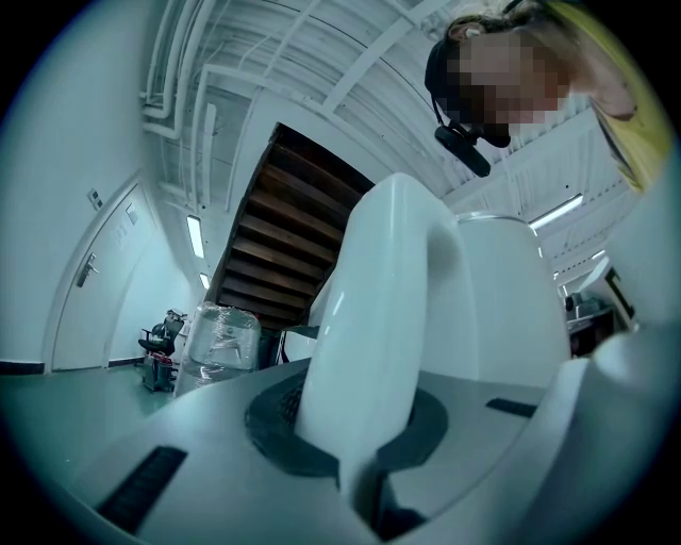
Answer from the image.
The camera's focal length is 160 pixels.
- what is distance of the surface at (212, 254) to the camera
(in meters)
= 3.106
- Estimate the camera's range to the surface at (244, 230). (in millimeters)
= 1572
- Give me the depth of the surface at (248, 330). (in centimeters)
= 111.3
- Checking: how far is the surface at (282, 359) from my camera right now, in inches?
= 49.8
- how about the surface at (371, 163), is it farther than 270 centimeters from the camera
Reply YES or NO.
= NO
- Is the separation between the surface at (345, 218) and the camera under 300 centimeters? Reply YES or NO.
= YES
